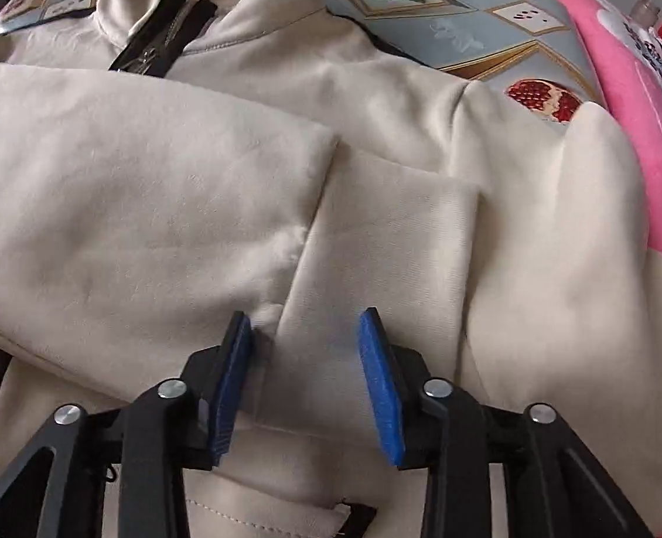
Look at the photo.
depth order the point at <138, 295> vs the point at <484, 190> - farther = the point at <484, 190>
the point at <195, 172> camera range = 5 in
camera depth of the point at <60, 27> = 8 in
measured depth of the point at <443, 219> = 6 in
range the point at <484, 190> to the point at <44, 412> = 9 in
